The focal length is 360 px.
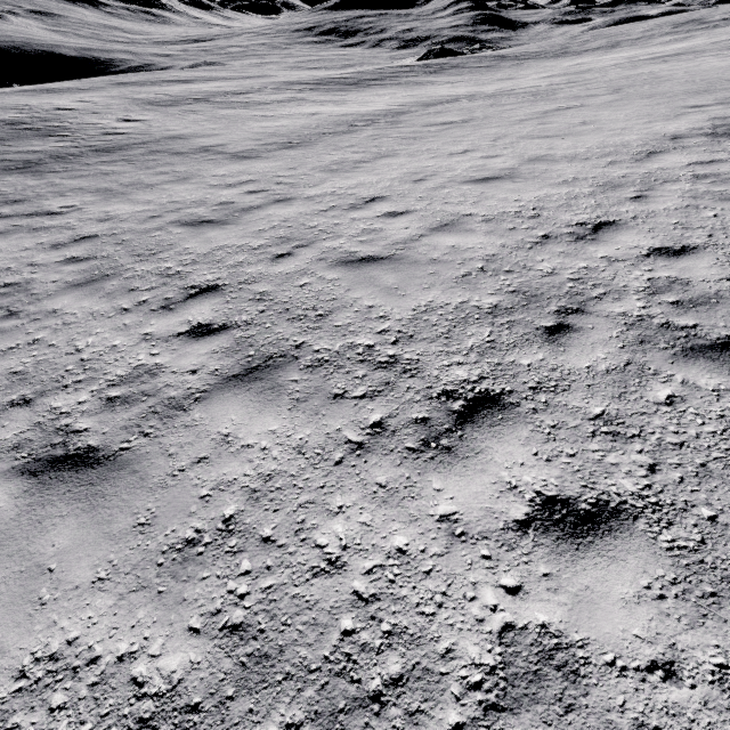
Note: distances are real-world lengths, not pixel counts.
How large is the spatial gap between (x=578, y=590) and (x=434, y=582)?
2.60 feet

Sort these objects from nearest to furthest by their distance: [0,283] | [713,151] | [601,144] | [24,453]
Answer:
[24,453]
[0,283]
[713,151]
[601,144]

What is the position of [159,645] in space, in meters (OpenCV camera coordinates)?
(-1.18, 1.60, 2.09)

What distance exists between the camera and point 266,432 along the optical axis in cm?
315

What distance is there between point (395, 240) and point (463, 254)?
1.21m

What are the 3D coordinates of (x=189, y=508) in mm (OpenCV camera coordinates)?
(-1290, 1055, 2689)

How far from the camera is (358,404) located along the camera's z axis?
329cm

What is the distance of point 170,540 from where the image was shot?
2529mm

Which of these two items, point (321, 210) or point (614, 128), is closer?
point (321, 210)

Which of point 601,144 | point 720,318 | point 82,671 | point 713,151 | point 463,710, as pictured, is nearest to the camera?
point 463,710

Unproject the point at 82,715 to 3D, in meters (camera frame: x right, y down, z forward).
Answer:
(-1.47, 1.82, 1.90)

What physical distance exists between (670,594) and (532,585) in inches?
27.6

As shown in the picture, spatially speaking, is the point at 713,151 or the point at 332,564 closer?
the point at 332,564

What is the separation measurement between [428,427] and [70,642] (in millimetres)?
2656

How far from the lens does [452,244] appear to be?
17.9 feet

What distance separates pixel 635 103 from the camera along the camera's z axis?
470 inches

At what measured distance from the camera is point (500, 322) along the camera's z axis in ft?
12.9

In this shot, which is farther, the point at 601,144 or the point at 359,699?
the point at 601,144

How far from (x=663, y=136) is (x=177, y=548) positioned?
1211 centimetres

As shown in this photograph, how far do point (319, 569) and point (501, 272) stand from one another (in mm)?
4018

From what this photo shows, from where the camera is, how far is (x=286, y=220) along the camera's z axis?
23.4 ft

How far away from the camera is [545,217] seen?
582 cm

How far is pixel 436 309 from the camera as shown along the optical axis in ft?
13.9
